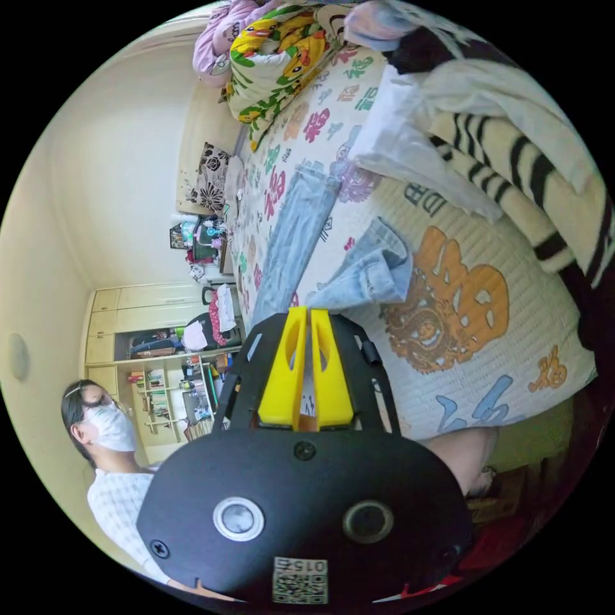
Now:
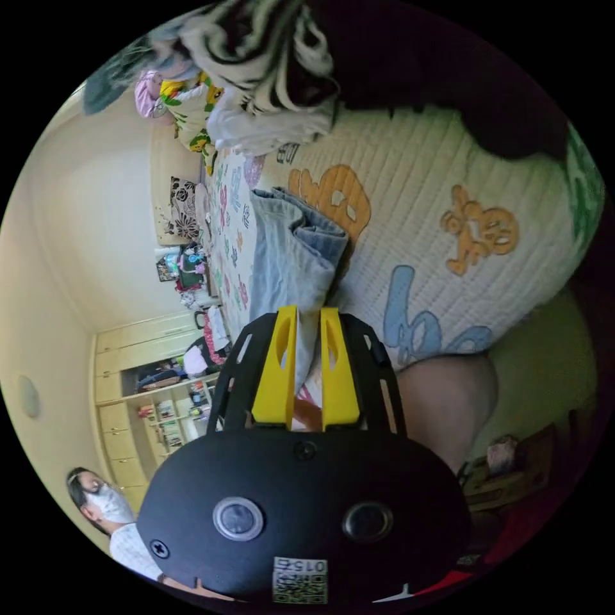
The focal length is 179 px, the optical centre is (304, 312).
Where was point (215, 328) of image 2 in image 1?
[223, 309]
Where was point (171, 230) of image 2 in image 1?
[193, 198]
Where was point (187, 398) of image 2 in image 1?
[179, 370]
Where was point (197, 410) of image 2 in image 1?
[188, 384]
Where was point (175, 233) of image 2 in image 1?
[198, 202]
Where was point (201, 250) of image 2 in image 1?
[222, 225]
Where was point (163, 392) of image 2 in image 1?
[156, 361]
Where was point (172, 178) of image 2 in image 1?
[206, 144]
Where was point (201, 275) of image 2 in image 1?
[216, 250]
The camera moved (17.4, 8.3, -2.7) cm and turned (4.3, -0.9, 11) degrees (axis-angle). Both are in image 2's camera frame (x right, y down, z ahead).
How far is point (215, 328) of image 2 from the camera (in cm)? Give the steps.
Match in image 1: (223, 309)
Lens distortion: too large to triangulate
Depth by eye: about 178.9 cm
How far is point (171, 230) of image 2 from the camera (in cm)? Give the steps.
Match in image 1: (193, 198)
Lens distortion: too large to triangulate
Depth by eye: about 163.8 cm
